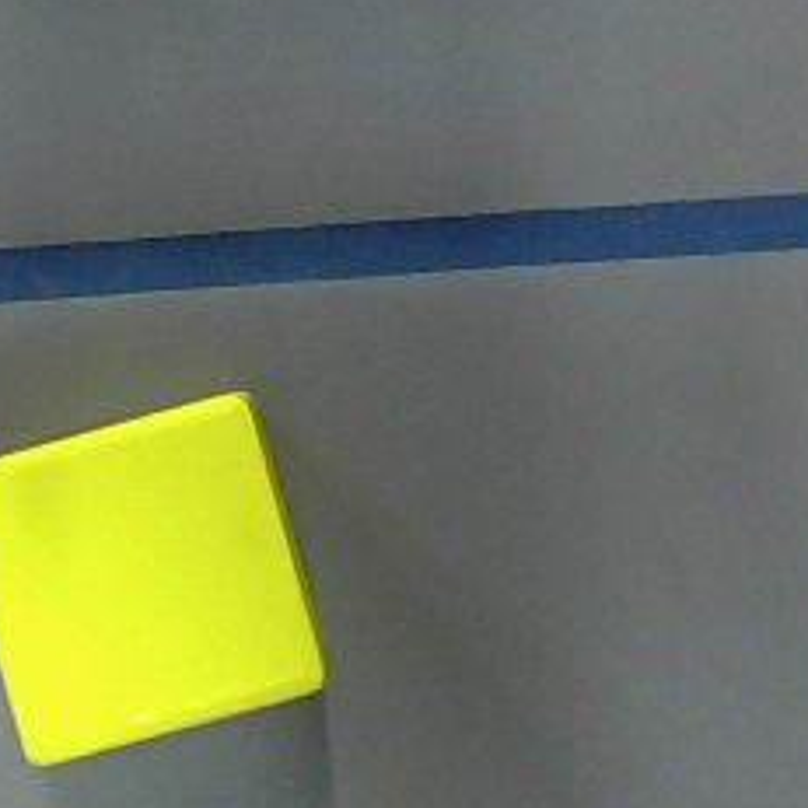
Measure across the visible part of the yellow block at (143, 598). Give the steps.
Real size ≈ 4.8 cm
Edges: (96, 428), (179, 728)
Size in pixels = √((179 − 96)² + (728 − 428)²) = 311 px
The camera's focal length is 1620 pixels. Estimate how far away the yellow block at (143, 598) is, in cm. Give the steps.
Distance = focal length × real size ÷ size in pixels = 1620 × 4.8 ÷ 311 = 25.0 cm
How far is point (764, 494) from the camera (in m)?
0.302
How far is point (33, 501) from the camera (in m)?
0.248
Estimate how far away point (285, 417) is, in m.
0.301
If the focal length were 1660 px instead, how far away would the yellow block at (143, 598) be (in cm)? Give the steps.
Distance = focal length × real size ÷ size in pixels = 1660 × 4.8 ÷ 311 = 25.6 cm
